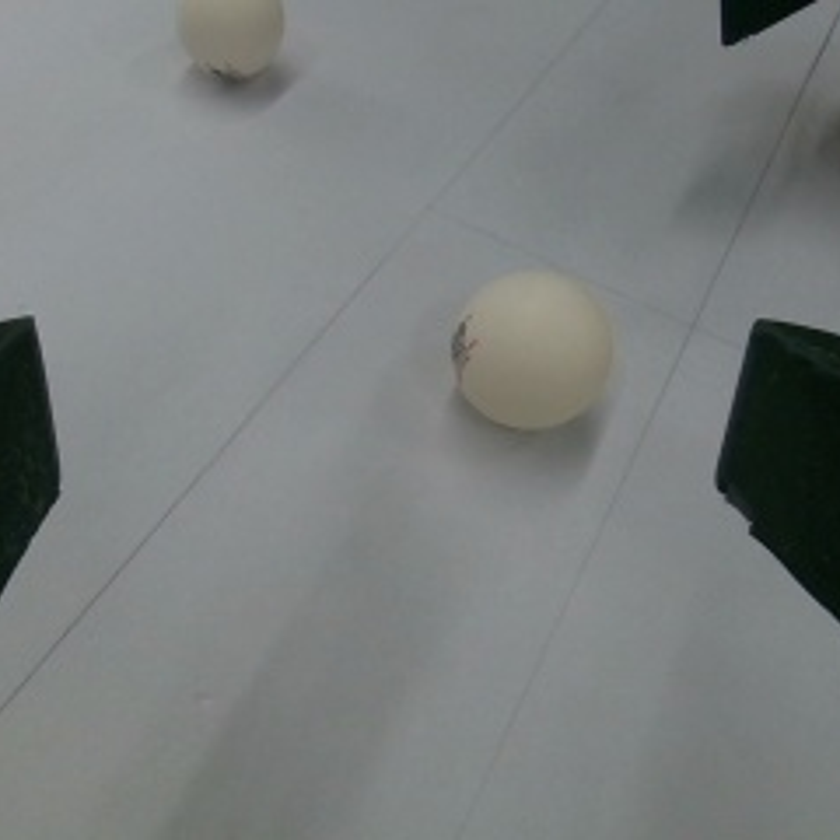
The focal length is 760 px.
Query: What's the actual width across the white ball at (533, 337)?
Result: 38 millimeters.
